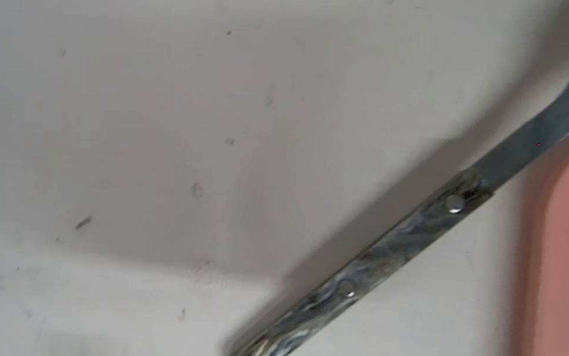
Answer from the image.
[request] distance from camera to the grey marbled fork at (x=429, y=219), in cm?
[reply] 14.6
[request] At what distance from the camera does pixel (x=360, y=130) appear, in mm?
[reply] 160
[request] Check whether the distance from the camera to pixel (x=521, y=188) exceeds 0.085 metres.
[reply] Yes
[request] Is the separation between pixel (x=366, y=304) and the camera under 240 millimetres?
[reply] Yes
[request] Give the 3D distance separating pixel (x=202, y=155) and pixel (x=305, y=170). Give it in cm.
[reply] 4.2
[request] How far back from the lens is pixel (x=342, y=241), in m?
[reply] 0.158
